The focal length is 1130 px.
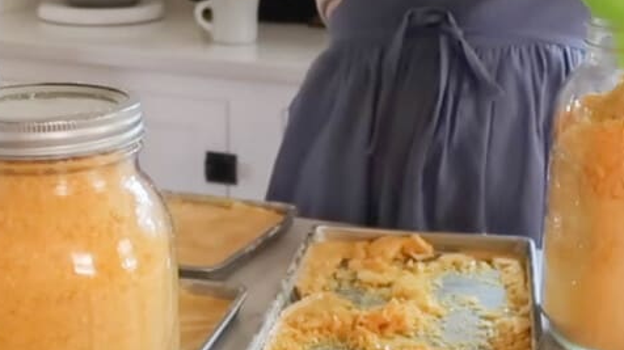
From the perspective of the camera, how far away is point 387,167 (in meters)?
1.00

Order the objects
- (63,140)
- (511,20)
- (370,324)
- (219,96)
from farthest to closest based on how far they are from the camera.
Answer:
(219,96) → (511,20) → (370,324) → (63,140)

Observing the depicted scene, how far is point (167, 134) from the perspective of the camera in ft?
5.66

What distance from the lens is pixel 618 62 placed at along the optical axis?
2.15 ft

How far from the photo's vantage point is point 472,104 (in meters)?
0.98

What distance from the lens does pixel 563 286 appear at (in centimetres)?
67

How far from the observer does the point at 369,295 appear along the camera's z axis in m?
0.75

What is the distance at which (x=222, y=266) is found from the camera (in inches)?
31.3

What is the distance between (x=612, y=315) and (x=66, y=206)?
36 centimetres

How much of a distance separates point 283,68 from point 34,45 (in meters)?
0.42

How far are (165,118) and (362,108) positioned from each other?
2.49 ft

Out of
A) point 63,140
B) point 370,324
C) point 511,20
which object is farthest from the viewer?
point 511,20

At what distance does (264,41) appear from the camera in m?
1.80

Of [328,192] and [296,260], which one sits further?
[328,192]

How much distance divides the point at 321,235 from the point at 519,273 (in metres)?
0.15

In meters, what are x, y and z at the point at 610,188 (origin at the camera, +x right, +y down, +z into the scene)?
(0.17, 0.01, 0.64)

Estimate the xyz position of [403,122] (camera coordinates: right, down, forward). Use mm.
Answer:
(80, -46, 994)

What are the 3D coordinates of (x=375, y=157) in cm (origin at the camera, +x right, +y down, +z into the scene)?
(6, -2, 101)

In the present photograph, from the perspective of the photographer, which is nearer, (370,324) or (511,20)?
(370,324)

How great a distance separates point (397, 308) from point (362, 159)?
1.02ft

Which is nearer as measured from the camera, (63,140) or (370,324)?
(63,140)

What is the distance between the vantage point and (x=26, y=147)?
1.35ft

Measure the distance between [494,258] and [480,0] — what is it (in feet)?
0.92
